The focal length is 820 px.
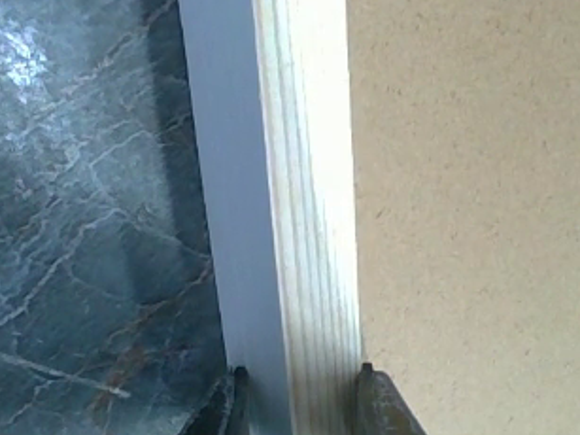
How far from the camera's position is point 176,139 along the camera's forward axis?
0.422 ft

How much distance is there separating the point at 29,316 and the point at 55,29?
4.2cm

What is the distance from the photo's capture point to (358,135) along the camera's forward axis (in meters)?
0.143

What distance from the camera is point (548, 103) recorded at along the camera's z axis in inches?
6.71

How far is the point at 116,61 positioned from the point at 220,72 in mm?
15

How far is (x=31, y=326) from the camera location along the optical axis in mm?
124

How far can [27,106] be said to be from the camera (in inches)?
4.48

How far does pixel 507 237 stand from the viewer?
17.6 cm

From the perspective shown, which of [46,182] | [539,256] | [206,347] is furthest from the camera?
[539,256]

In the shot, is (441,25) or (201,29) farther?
(441,25)

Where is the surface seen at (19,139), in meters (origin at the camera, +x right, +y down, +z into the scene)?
(-0.037, -0.011, 0.114)

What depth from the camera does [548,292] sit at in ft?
0.627

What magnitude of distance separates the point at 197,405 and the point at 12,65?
0.223ft

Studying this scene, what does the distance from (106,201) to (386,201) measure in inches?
2.07

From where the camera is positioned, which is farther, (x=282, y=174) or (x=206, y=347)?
(x=206, y=347)

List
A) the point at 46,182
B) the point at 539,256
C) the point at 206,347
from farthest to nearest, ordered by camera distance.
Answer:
1. the point at 539,256
2. the point at 206,347
3. the point at 46,182

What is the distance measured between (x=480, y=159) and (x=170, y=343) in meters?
0.071

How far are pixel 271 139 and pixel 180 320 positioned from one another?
0.038 metres

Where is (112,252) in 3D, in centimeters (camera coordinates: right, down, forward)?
(-2.7, 0.6, 12.8)

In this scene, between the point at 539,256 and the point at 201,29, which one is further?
the point at 539,256

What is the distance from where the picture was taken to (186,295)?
0.138m

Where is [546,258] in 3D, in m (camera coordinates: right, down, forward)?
(0.059, 0.009, 0.186)

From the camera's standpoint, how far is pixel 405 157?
0.496 ft
